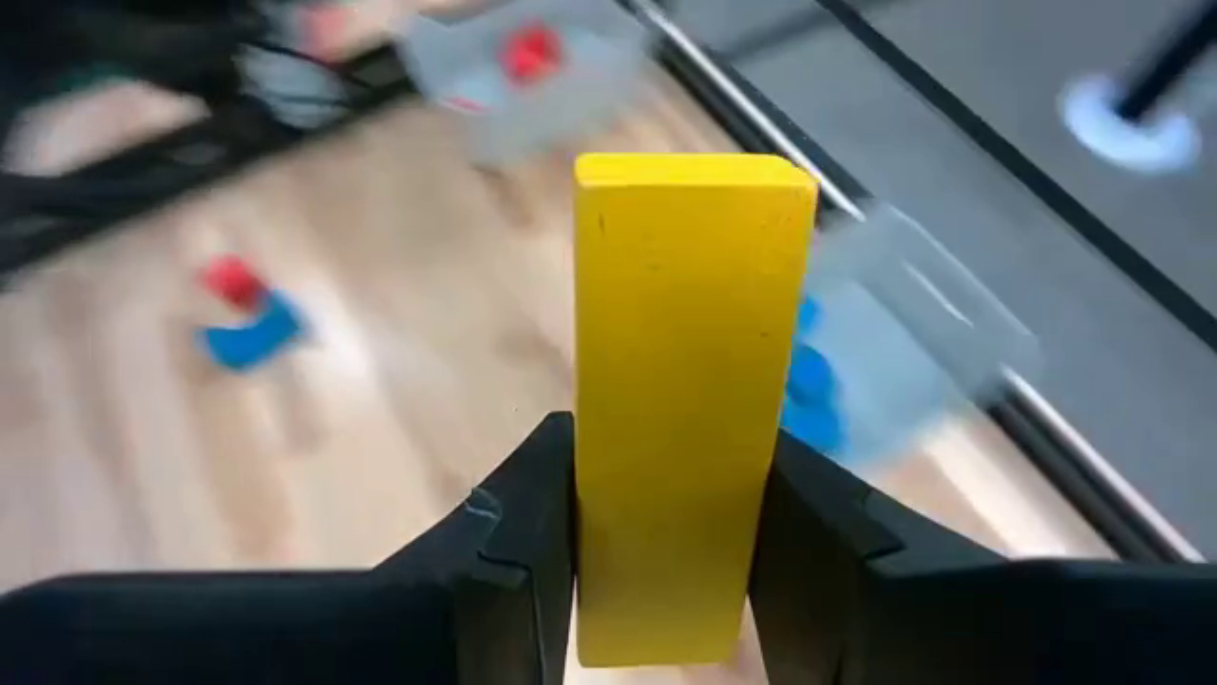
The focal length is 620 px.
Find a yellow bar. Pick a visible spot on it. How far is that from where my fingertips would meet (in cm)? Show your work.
Where the fingertips would meet: pixel (665, 445), depth ≈ 10.9 cm
Yellow bar: pixel (689, 391), depth ≈ 6.5 cm
Ahead = object depth − fingertip depth = 6.5 − 10.9 = -4.4 cm
Right of the fingertips ≈ -0.2 cm
Down from the fingertips ≈ -1.3 cm
Total distance = √(ahead² + right² + down²) = √((-4.4)² + (-0.2)² + (-1.3)²) = 4.6 cm
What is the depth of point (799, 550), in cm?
7.4
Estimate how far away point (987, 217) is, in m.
1.516
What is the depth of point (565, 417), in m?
0.102
